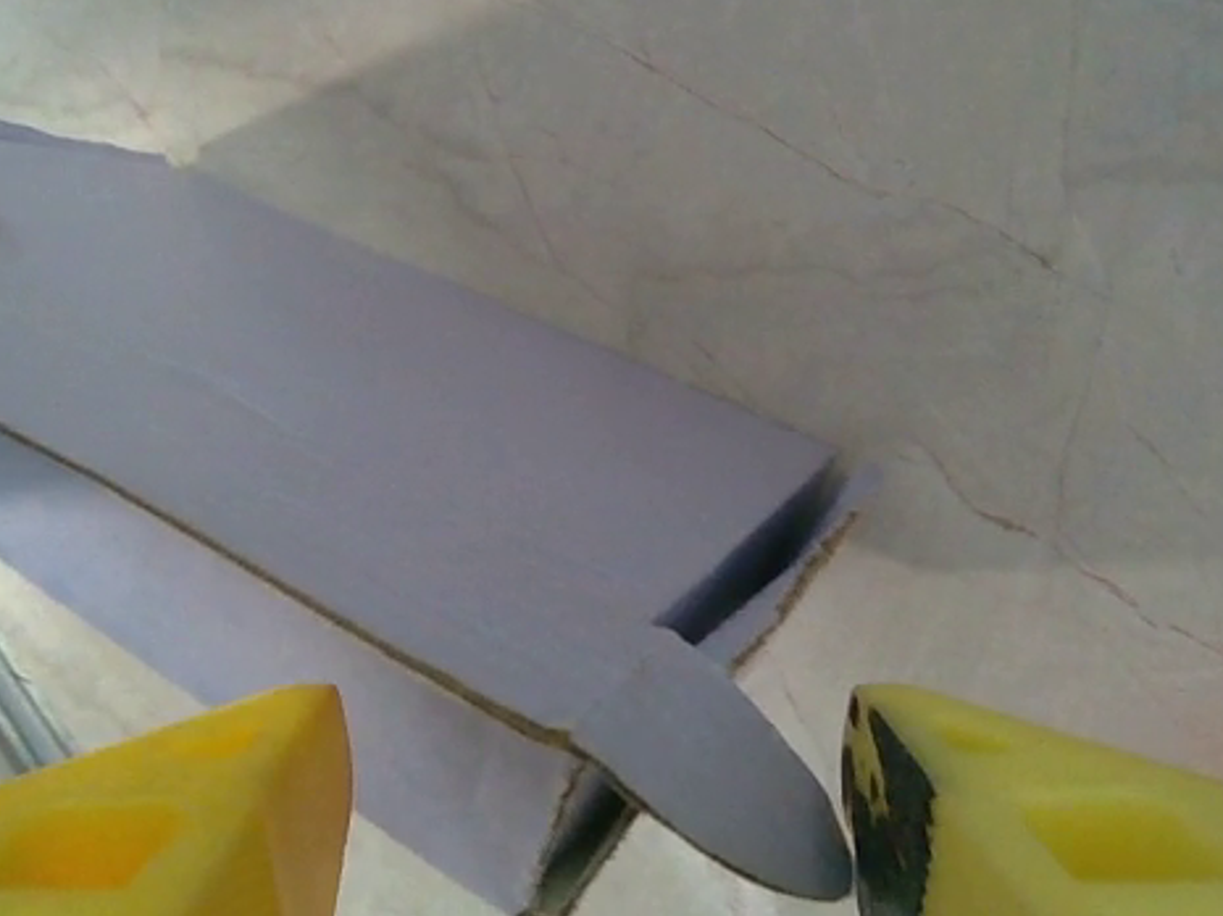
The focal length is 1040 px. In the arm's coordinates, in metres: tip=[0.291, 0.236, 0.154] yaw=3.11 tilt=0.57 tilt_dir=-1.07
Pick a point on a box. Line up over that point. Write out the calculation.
Box: pixel (19, 367)
Where the gripper would land: (593, 741)
Gap right in the picture ≈ -0.073 m
Gap up in the picture ≈ 0.035 m
Picture right, in the arm's axes = (cos(yaw), sin(yaw)) = (cos(3.11), sin(3.11)) = (-1.000, 0.032)
Picture up, in the arm's axes = (-sin(yaw), cos(yaw)) = (-0.032, -1.000)
Move = gap right × picture right + gap up × picture up = -0.073 × (-1.000, 0.032) + 0.035 × (-0.032, -1.000) = (0.072, -0.037) m
New position = tip + move = (0.291, 0.236) + (0.072, -0.037) = (0.363, 0.199) m
Length of the move = √(0.072² + (-0.037)²) = 0.081 m
Already lined up (within 0.02 m)? 0.081 ≥ 0.02, so no
